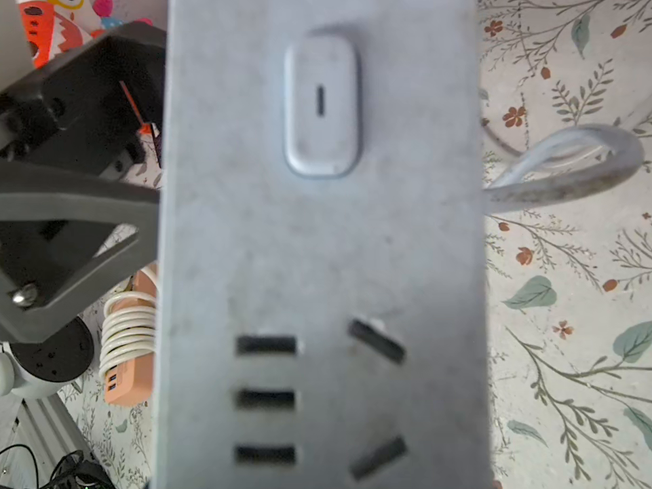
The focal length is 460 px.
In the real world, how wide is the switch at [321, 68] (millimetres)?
10 millimetres
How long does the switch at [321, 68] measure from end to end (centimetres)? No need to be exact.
2 centimetres
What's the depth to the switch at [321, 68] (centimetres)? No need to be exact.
6 centimetres
